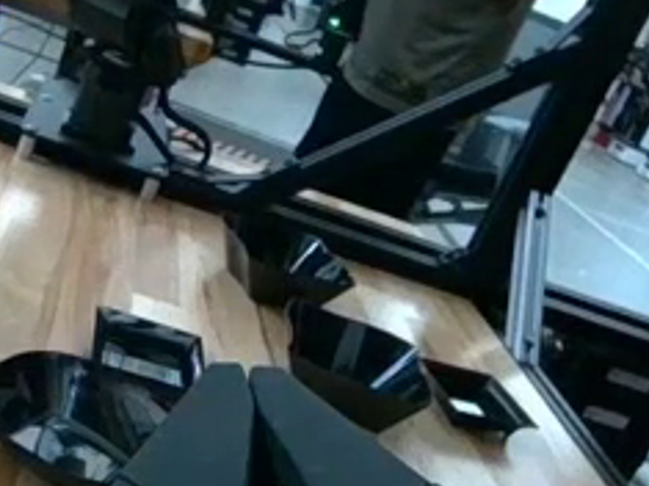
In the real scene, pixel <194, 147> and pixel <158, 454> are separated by 80.5 cm, point to point.
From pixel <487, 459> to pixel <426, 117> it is 34.5 cm.
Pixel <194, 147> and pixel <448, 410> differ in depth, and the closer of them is pixel <448, 410>.
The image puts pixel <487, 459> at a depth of 56.8 cm.
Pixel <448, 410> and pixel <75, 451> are 30.2 cm apart.
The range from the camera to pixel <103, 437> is 36.9 cm.
